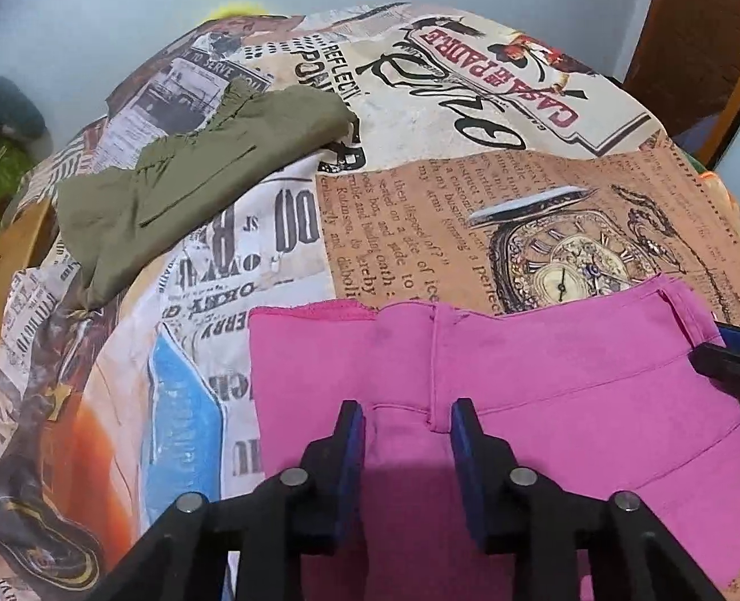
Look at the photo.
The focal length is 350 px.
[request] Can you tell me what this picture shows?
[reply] A black gripper is reaching over a pink garment on a surface covered in newspaper-print fabric, with an olive green piece of clothing lying farther back.
[request] Judge whether the olive garment at pixel (195, 178) lies more than 50 cm away from the camera. Format: JSON
[reply] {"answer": false}
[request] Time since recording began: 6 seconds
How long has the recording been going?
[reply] It has been going for 6 seconds.
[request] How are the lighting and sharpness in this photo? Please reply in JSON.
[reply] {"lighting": "fairly even indoor light", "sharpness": "somewhat soft, but the main items are clear"}
[request] Quick one: depth of the bed cover at pixel (459, 229), in cm? Format: JSON
[reply] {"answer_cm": 23}
[request] How far does the pink pants at pixel (545, 388) lie from the point of view of this shot, in cm? Format: JSON
[reply] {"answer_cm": 12}
